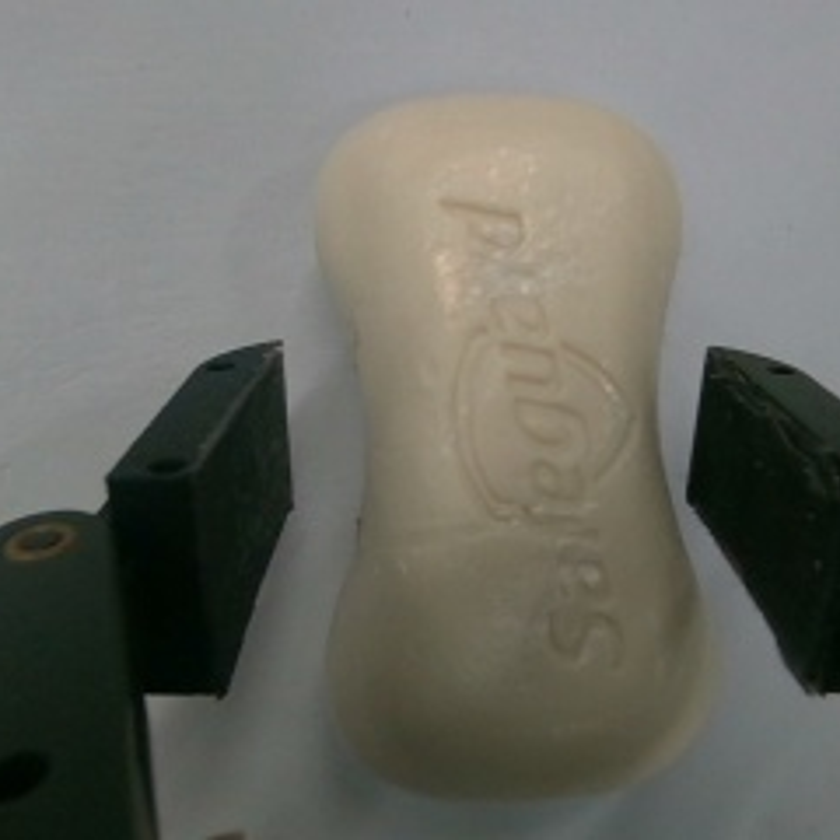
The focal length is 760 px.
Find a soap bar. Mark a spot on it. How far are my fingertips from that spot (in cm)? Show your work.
Where the fingertips would meet: at (478, 387), depth ≈ 10.8 cm
Soap bar: at (519, 680), depth ≈ 8.8 cm
Forward = object depth - fingertip depth = 8.8 - 10.8 = -2.0 cm
Right of the fingertips ≈ 0.4 cm
Down from the fingertips ≈ 3.5 cm
Total distance = √(forward² + right² + down²) = √((-2.0)² + 0.4² + 3.5²) = 4.1 cm
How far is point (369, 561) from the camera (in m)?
0.10
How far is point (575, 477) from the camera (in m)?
0.09
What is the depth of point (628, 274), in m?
0.10
